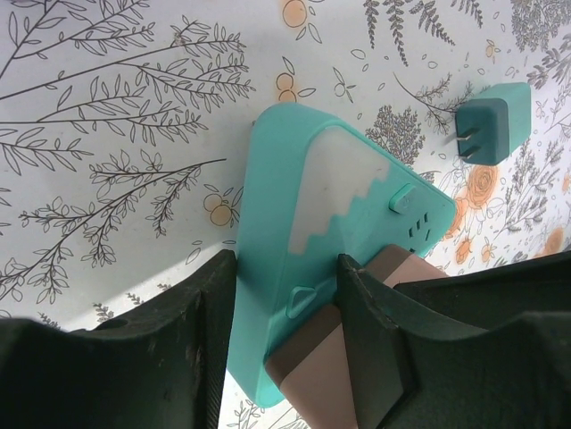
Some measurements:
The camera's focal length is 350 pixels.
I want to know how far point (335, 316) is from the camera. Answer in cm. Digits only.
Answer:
13.9
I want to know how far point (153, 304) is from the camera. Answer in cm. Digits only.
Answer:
9.0
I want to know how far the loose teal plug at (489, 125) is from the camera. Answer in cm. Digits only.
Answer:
21.6
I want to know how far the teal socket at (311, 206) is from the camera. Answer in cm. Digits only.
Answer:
12.2
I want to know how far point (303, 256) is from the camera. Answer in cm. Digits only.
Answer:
13.0
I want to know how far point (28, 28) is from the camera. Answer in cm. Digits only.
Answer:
10.9
